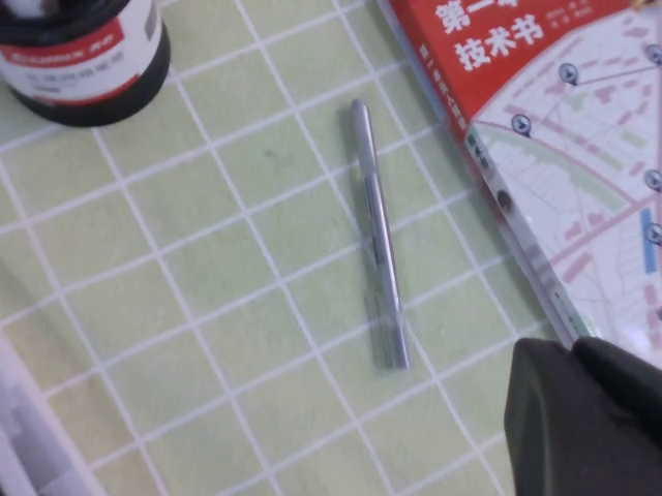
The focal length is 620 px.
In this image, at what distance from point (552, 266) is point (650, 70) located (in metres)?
0.125

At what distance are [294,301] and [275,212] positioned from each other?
0.047 metres

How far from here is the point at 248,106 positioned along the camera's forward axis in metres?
0.327

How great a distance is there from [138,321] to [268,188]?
0.092 m

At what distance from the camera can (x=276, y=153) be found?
32.5 cm

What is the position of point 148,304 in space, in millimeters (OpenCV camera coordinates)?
(-85, 23, 304)

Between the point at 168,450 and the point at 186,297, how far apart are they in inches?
2.83

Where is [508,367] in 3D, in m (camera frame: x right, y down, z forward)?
(0.093, 0.056, 0.318)

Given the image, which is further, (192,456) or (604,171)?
(604,171)

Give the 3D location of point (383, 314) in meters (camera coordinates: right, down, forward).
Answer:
(0.030, 0.030, 0.316)

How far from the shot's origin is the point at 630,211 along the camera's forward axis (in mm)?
324

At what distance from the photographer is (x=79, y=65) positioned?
0.259 metres

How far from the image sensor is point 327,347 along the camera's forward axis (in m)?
0.311

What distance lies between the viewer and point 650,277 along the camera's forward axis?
12.53 inches

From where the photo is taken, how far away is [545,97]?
0.329m

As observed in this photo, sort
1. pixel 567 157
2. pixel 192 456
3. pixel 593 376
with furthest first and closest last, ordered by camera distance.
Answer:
1. pixel 567 157
2. pixel 192 456
3. pixel 593 376

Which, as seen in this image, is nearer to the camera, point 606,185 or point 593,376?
point 593,376

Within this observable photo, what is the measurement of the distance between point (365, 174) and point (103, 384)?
0.542 feet

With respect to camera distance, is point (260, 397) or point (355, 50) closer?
point (260, 397)

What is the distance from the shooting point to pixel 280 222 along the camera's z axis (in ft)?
1.046

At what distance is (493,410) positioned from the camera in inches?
12.34

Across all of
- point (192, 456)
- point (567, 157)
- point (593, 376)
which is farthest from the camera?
point (567, 157)

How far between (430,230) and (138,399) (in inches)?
6.58
